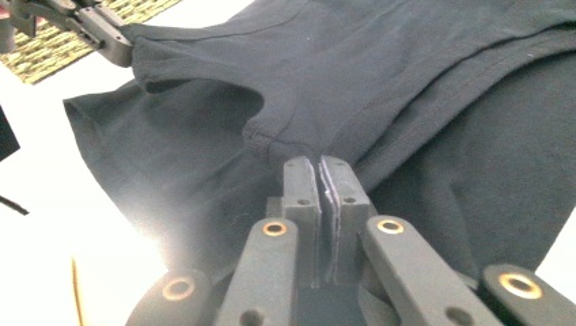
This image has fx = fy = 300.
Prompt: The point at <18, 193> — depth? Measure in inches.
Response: Estimated at 9.5 inches.

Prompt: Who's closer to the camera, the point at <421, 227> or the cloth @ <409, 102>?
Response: The point at <421, 227> is closest.

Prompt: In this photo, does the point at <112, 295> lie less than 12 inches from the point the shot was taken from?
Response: yes

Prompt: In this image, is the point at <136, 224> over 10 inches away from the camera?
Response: no

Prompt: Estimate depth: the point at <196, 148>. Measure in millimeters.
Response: It's about 208 millimeters away.

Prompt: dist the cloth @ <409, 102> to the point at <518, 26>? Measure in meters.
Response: Approximately 0.113 meters.

